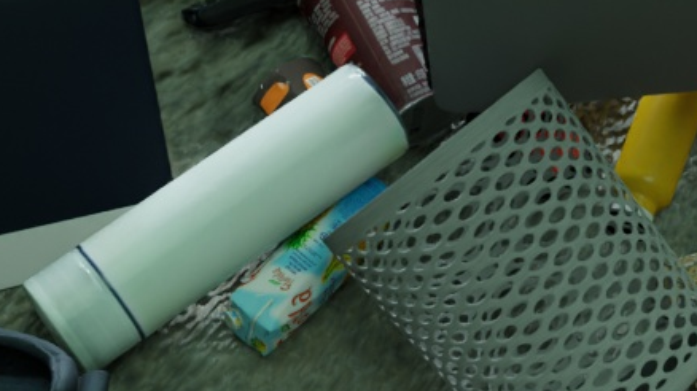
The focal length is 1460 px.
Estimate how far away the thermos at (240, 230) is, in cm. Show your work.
Opposite edges: (53, 332), (386, 99)
Real size parallel to the image plane ≈ 23.6 cm
Size in pixels = √((386 - 53)² + (332 - 99)²) = 406 px
Depth = focal length × real size / size in pixels = 1460 × 23.6 / 406 = 84.9 cm
